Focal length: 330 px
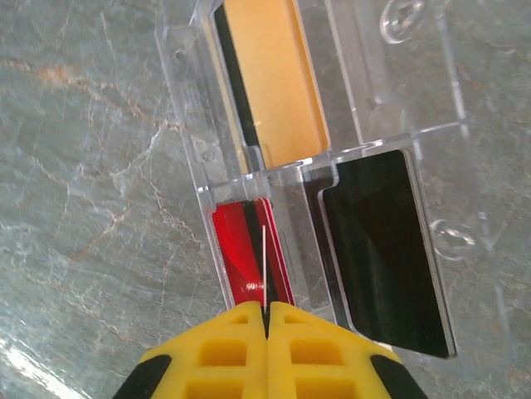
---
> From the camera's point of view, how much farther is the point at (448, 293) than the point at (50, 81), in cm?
6.2 cm.
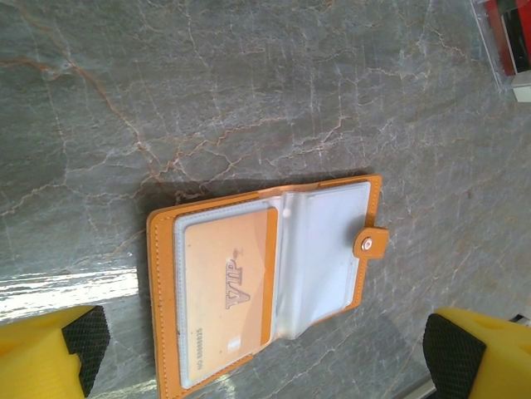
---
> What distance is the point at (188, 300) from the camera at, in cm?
15.3 cm.
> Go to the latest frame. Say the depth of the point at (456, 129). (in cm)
27.3 cm.
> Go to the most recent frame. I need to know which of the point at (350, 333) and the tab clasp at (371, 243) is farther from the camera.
The point at (350, 333).
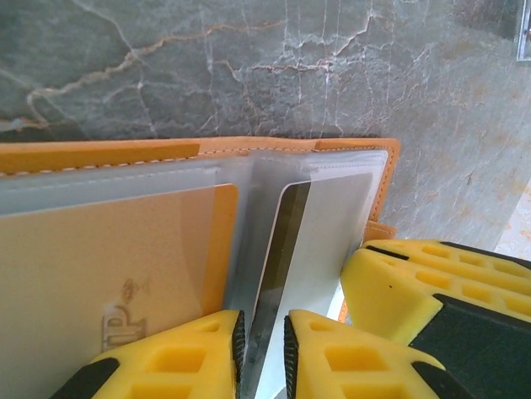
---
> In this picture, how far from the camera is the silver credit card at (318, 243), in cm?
10.8 cm.
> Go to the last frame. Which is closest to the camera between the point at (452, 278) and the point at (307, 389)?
The point at (307, 389).
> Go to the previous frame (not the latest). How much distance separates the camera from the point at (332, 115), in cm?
18.9 cm.
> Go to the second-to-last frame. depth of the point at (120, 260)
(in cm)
14.4 cm.
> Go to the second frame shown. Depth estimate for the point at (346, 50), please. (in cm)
18.1 cm.
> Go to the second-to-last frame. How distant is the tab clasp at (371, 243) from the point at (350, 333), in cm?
10.1 cm.
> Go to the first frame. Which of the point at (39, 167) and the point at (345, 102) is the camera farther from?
The point at (345, 102).
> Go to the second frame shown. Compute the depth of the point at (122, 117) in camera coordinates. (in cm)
12.8 cm.
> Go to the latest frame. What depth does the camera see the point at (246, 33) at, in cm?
7.5 cm.
